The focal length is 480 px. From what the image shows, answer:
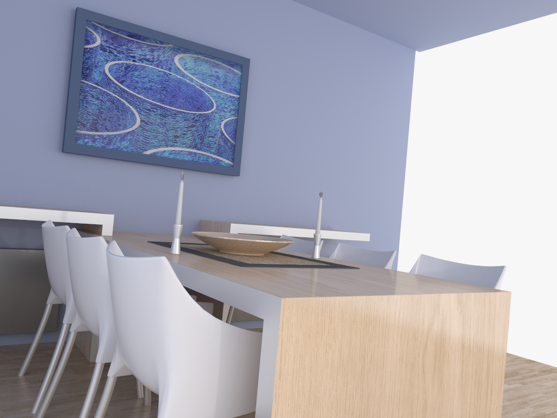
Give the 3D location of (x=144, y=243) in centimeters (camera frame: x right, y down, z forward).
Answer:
(-67, 17, 242)

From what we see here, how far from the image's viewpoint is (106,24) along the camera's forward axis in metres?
3.08

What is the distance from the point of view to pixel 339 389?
1269mm

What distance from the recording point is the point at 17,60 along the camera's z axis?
9.43 feet

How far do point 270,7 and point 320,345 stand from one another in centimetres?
329

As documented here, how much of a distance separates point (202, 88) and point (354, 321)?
2.59 m

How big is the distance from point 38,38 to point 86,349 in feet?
6.19

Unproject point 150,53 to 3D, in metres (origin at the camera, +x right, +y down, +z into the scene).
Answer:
(-0.86, -1.05, 3.26)

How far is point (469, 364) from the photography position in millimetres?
1592

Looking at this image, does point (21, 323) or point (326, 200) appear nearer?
point (21, 323)

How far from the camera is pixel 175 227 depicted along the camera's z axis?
79.3 inches

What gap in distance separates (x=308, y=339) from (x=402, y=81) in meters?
4.06

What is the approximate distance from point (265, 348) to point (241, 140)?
2.64 metres

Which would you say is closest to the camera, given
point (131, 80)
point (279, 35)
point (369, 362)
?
point (369, 362)

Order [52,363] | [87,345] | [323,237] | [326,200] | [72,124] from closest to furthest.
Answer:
[52,363]
[87,345]
[72,124]
[323,237]
[326,200]

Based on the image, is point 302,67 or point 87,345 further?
point 302,67

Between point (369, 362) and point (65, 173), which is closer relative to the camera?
point (369, 362)

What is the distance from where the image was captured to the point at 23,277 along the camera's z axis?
2861mm

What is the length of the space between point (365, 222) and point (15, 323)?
117 inches

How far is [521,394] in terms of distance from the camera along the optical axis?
2.83m

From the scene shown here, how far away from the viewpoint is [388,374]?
54.1 inches

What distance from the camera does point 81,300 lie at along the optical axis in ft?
5.69

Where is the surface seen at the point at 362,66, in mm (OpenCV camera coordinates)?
(775, -1317, 4448)
